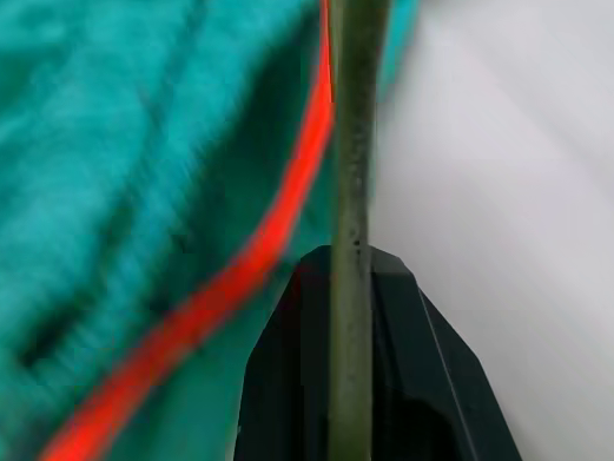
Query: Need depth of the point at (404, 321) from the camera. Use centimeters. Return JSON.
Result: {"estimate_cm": 6.7}
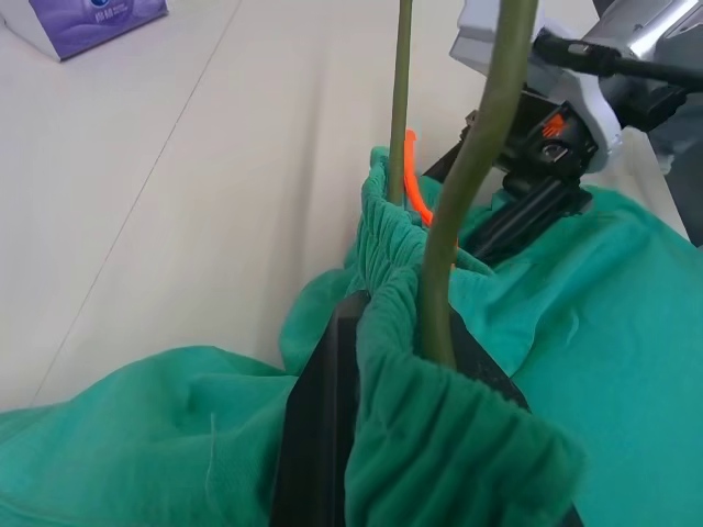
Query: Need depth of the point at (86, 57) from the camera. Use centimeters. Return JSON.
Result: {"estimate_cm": 37.8}
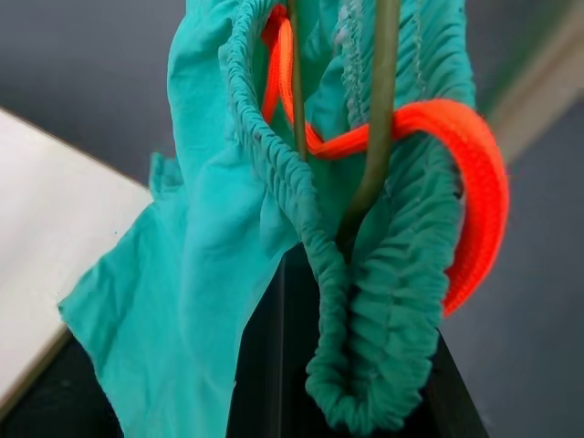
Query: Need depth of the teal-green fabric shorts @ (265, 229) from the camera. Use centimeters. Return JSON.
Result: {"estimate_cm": 10.1}
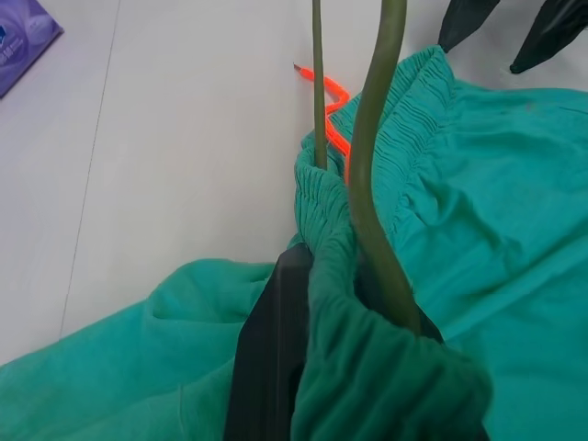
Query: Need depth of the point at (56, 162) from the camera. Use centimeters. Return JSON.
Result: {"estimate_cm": 28.5}
